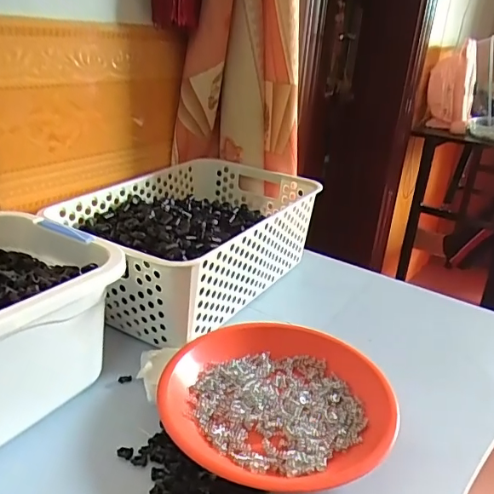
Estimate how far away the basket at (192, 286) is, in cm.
60.6
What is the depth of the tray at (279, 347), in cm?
42.6
